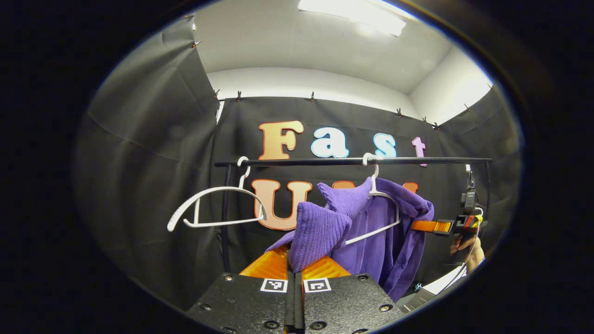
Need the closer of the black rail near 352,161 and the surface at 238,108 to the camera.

The black rail near 352,161

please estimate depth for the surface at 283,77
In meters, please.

1.871m

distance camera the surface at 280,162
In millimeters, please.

335mm

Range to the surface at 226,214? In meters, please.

0.321m

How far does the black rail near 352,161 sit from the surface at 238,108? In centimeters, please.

100.2cm

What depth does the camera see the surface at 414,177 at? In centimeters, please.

74.6cm

